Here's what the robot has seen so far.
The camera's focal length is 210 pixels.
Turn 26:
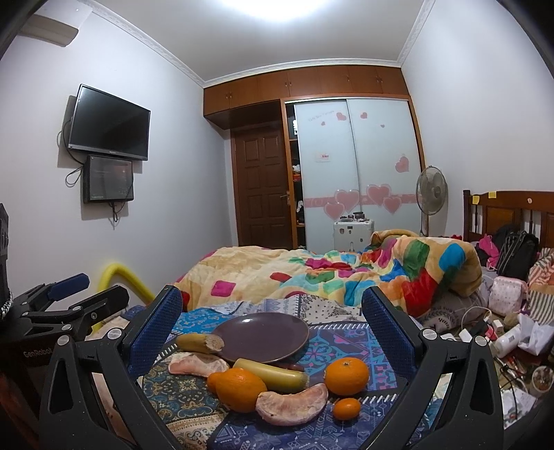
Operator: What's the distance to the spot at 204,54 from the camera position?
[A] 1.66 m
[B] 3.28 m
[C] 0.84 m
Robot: [A] 1.66 m
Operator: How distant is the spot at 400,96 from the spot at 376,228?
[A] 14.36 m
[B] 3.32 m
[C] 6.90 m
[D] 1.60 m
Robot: [D] 1.60 m
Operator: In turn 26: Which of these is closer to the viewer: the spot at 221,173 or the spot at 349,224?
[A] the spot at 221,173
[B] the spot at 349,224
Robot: [B] the spot at 349,224
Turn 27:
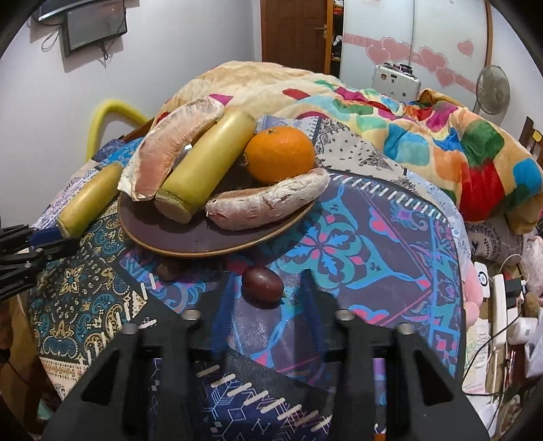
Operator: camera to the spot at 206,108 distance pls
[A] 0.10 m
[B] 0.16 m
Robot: [B] 0.16 m
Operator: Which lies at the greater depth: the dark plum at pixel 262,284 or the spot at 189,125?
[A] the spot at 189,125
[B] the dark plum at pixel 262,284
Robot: [A] the spot at 189,125
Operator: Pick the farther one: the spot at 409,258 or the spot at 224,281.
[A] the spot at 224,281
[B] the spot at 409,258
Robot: [B] the spot at 409,258
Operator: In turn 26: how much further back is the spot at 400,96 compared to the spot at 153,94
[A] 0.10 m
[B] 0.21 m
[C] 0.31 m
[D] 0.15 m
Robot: [C] 0.31 m
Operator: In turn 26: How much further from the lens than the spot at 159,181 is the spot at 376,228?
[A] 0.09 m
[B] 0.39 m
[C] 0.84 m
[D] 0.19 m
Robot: [B] 0.39 m
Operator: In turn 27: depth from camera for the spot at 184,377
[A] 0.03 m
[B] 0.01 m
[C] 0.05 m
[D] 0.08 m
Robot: [C] 0.05 m
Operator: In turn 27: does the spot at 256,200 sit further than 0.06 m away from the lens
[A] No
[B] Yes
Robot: [B] Yes
